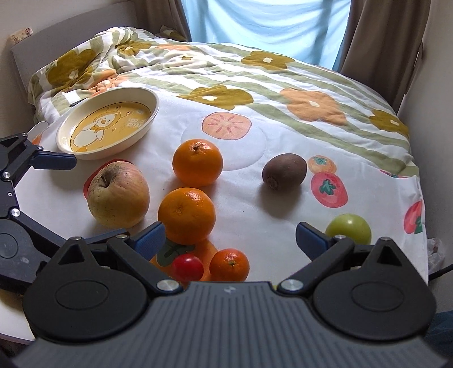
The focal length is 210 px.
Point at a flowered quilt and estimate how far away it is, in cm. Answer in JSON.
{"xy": [255, 71], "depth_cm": 94.7}
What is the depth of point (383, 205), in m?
0.252
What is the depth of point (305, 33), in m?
1.175
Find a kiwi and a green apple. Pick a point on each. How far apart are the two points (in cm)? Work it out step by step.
Kiwi: at (284, 171), depth ≈ 24.6 cm
Green apple: at (348, 228), depth ≈ 18.2 cm
Offset across the image ≈ 7.8 cm
Depth offset = 24.6 - 18.2 = 6.4 cm
Straight-line distance = √(offset across the image² + depth offset²) = √(7.8² + 6.4²) = 10.1 cm
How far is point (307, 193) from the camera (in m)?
0.264
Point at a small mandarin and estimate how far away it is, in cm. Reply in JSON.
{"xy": [229, 265], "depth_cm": 17.5}
